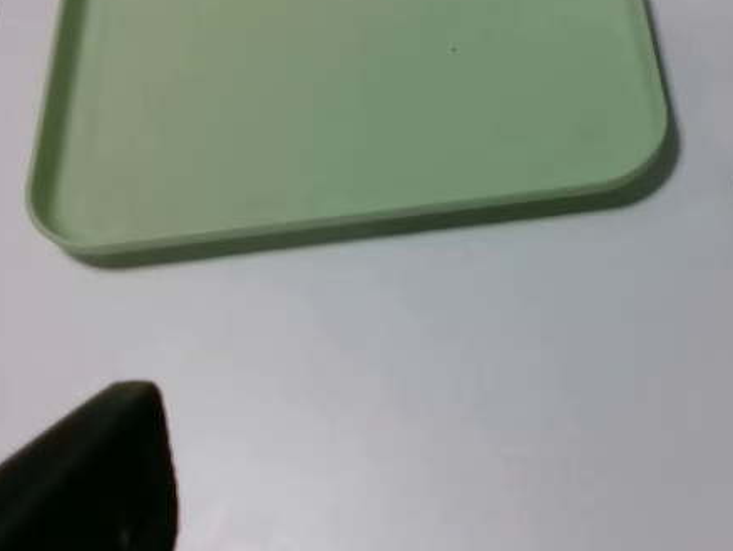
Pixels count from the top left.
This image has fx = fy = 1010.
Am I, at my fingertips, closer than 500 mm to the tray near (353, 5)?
yes
